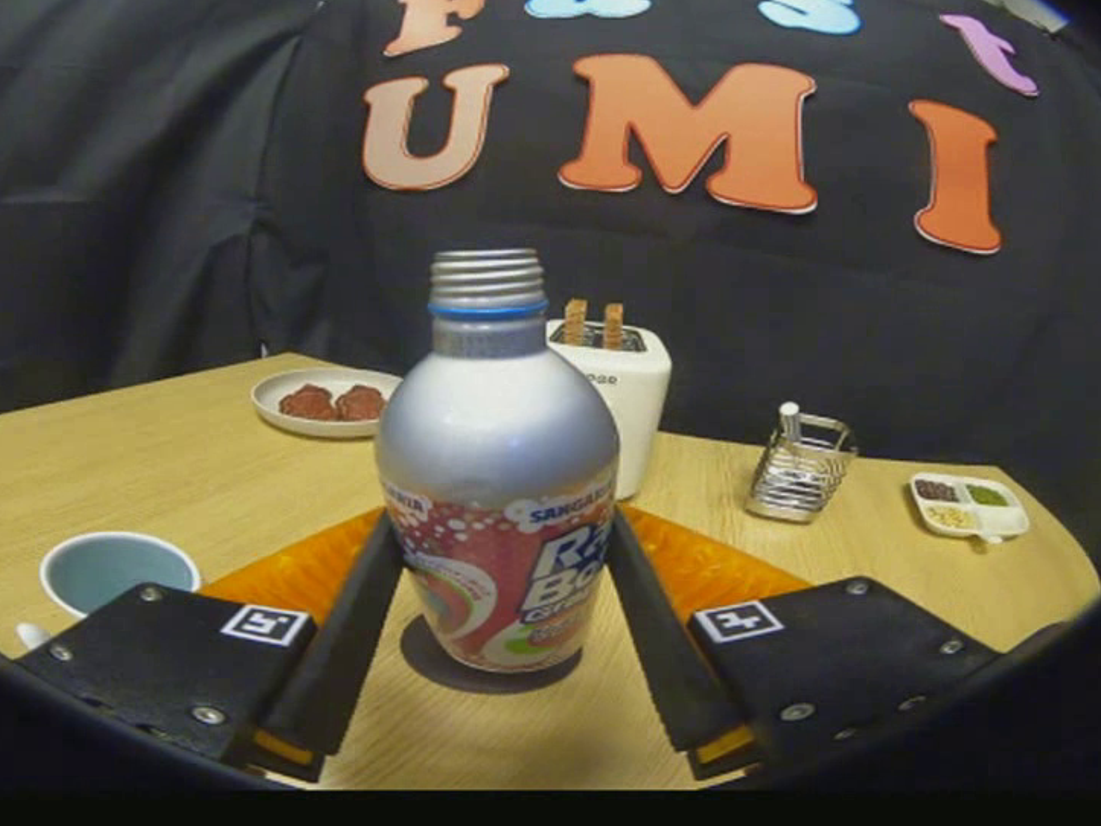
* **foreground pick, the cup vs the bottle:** the bottle
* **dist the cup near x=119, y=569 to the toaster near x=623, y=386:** 38.9 cm
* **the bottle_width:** 5.9 cm
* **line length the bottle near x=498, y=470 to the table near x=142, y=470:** 44.5 cm
